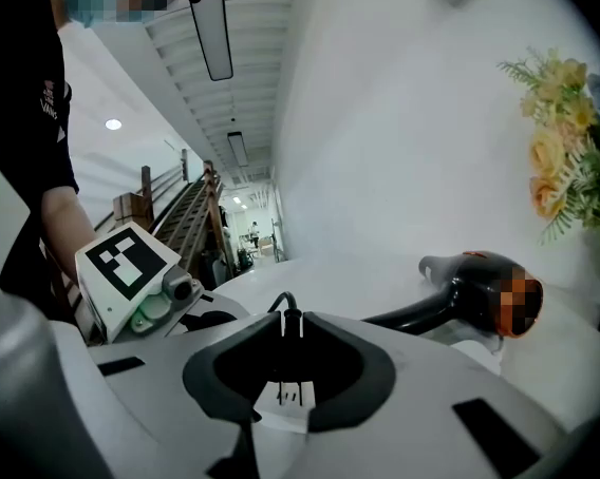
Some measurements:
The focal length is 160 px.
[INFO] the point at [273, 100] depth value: 1.723 m.
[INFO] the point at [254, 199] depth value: 4.168 m.
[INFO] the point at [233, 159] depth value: 3.261 m.
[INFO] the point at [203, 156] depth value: 2.366 m.
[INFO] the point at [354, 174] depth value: 0.641 m.
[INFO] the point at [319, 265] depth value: 0.571 m.
